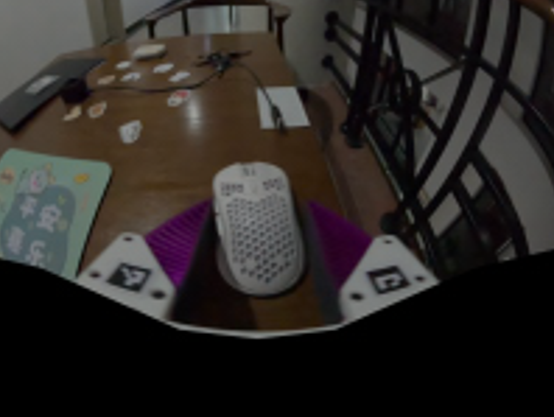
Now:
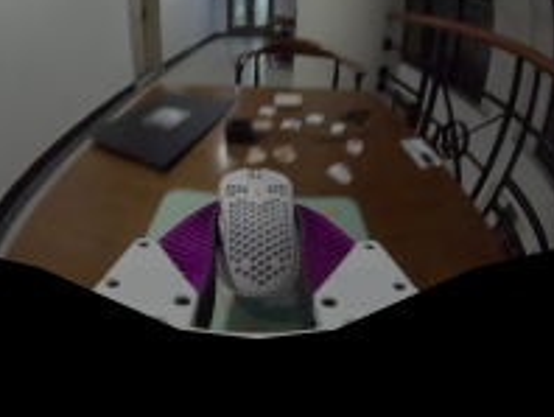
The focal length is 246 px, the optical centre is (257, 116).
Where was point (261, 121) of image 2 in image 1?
[108, 77]
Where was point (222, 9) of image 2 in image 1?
out of view
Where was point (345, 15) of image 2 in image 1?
out of view
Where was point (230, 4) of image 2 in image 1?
out of view
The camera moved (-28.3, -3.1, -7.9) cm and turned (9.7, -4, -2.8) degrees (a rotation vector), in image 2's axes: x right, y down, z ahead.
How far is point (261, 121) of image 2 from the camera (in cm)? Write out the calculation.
Same point in image 1: (108, 77)
Lens distortion: too large to triangulate
Depth by eye ≈ 53.9 cm
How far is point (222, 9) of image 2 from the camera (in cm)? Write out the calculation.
Same point in image 1: out of view, so can't triangulate
Depth by eye ≈ 654.7 cm
